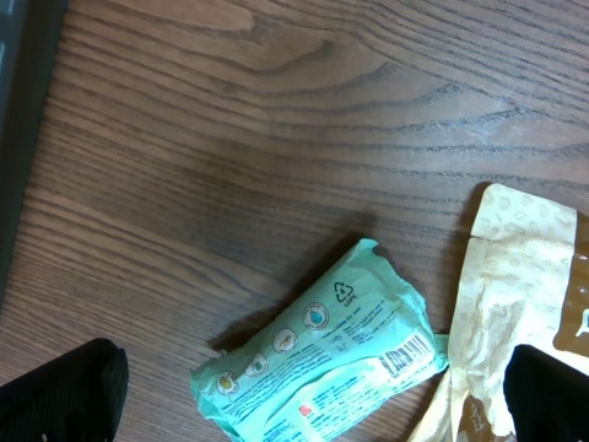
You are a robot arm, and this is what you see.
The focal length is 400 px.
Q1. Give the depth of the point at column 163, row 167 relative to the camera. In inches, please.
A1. The point at column 163, row 167 sits about 8.5 inches away.

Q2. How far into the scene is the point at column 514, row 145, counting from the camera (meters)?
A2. Close to 0.188 meters.

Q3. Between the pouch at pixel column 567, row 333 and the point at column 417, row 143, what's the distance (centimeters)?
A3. The distance is about 10.8 centimeters.

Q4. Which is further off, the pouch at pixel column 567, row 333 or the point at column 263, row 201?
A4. The more distant is the point at column 263, row 201.

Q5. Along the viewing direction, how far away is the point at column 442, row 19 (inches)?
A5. I'd say 7.2 inches.

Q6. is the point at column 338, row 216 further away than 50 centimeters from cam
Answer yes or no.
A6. No.

